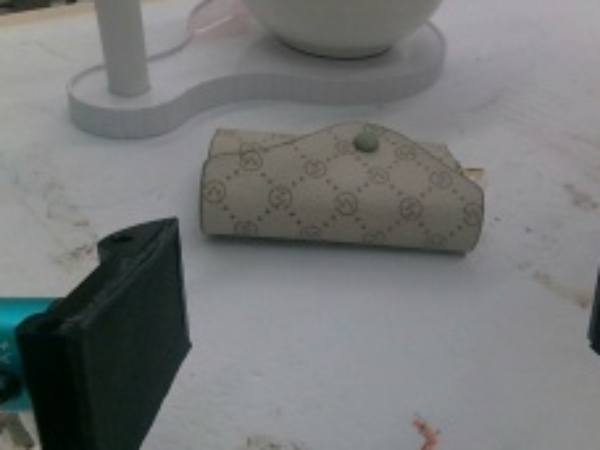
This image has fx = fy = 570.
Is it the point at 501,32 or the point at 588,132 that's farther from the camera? The point at 501,32.
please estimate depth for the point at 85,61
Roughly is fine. Roughly 0.35 metres.
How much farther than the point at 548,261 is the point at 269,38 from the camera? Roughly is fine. Roughly 0.13 metres.
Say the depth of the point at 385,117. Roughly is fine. Roughly 0.32 metres.
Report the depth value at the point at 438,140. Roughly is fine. Roughly 0.31 metres.
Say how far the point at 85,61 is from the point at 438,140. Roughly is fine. Roughly 0.21 metres.
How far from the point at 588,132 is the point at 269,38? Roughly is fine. Roughly 0.20 metres.
